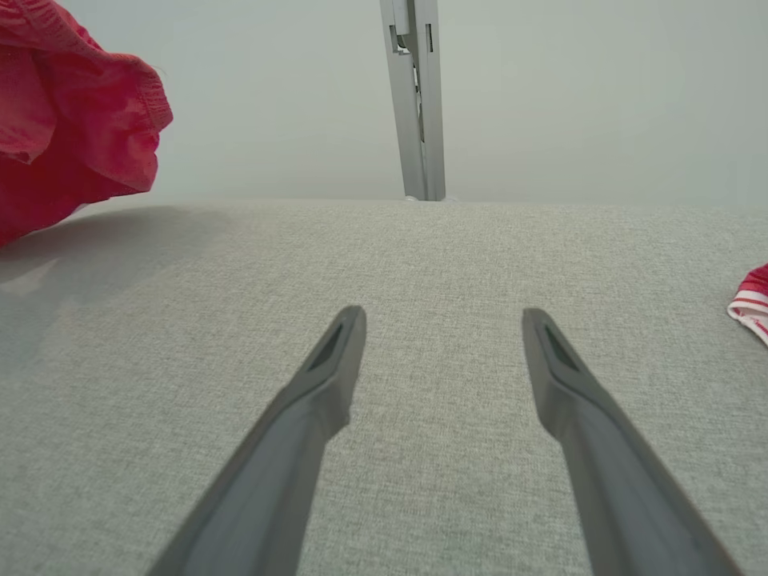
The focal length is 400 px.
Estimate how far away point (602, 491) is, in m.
0.064
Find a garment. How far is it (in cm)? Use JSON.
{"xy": [38, 119], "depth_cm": 28.5}
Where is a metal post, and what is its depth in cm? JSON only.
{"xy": [414, 97], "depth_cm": 61.4}
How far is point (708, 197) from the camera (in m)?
0.616
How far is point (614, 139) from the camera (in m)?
0.595
